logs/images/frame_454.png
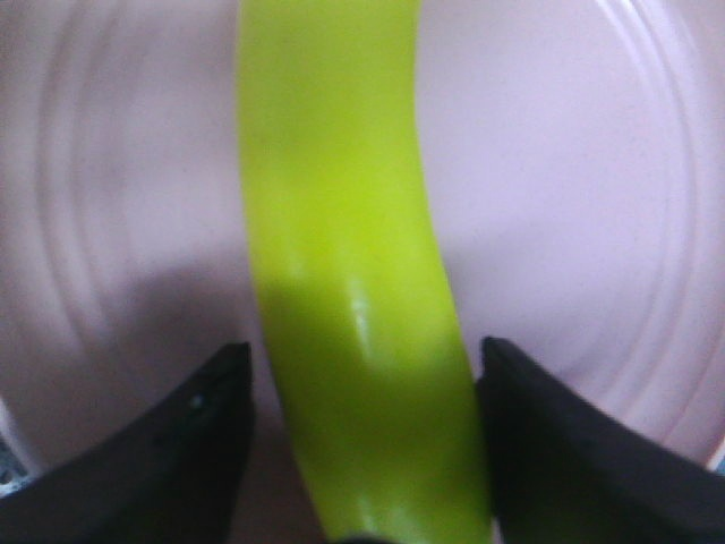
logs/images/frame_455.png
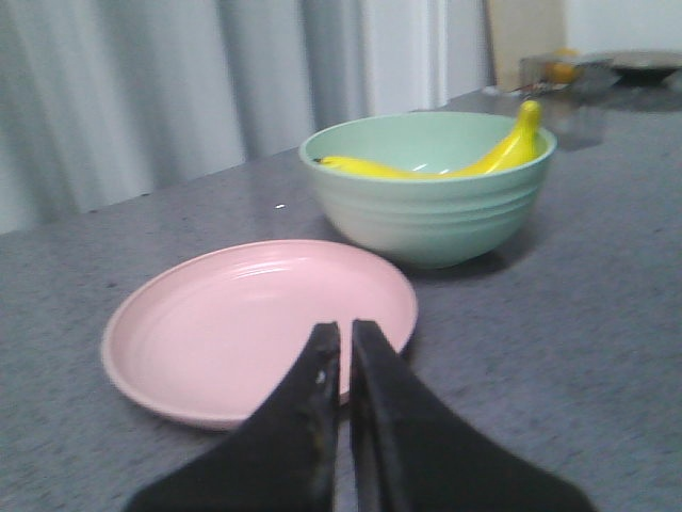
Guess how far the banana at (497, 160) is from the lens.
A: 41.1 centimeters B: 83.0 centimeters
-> A
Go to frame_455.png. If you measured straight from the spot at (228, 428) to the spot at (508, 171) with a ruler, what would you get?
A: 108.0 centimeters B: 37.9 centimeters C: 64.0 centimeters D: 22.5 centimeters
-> D
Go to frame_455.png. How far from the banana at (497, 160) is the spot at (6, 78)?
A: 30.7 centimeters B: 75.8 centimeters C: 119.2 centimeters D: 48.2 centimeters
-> D
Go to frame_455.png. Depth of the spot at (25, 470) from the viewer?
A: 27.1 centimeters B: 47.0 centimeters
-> A
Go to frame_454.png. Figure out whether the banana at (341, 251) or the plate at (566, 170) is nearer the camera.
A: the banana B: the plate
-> A
